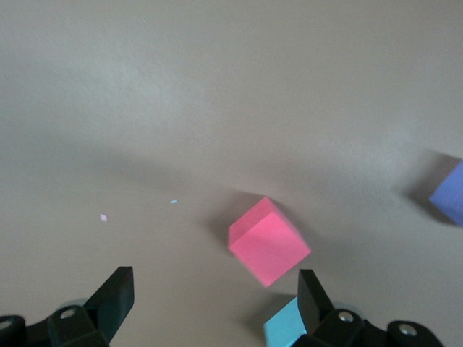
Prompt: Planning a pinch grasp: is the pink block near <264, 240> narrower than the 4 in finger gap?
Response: yes

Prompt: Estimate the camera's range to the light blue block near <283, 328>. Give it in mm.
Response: roughly 323 mm

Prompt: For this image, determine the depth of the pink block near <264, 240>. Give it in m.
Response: roughly 0.281 m

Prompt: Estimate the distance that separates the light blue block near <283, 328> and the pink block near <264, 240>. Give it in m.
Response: roughly 0.123 m

